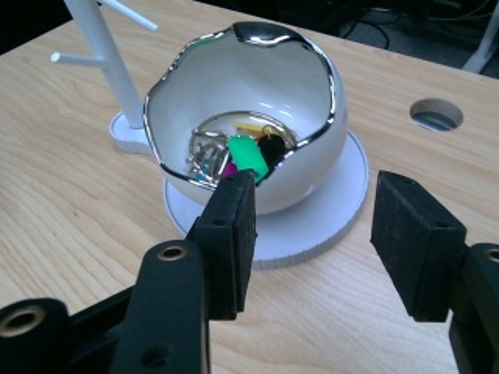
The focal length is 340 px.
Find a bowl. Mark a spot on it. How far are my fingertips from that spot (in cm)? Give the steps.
Where the fingertips would meet: pixel (314, 206), depth ≈ 11.2 cm
Bowl: pixel (245, 109), depth ≈ 28.7 cm
Forward = object depth - fingertip depth = 28.7 - 11.2 = 17.5 cm
Right of the fingertips ≈ -4.5 cm
Down from the fingertips ≈ -7.2 cm
Total distance = √(forward² + right² + down²) = √(17.5² + (-4.5)² + (-7.2)²) = 19.5 cm
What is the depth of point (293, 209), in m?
0.25
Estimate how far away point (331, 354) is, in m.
0.20
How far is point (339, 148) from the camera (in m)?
0.22
